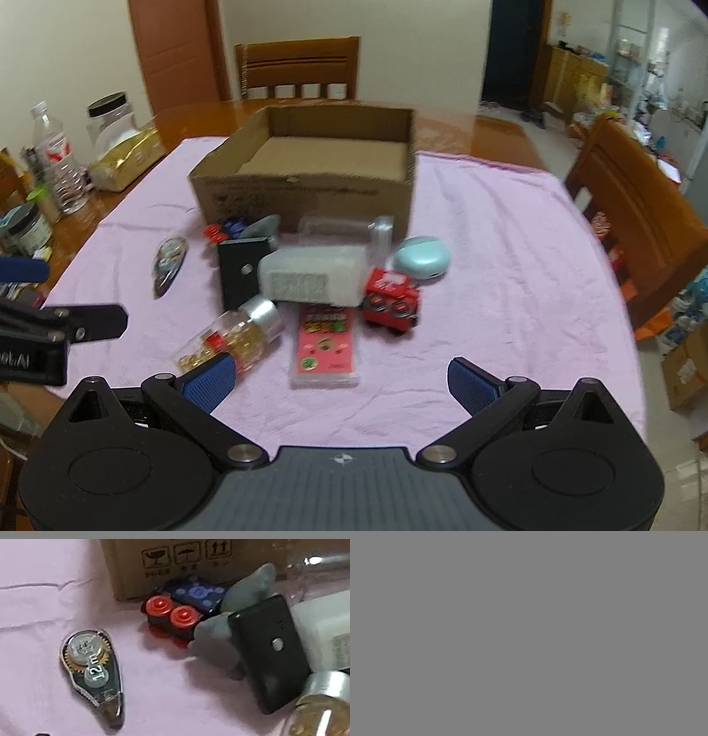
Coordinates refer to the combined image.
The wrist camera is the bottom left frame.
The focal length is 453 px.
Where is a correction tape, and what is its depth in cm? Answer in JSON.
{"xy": [93, 676], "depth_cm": 30.5}
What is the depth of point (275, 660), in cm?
28.5
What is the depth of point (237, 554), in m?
0.348
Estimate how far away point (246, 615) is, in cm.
27.8
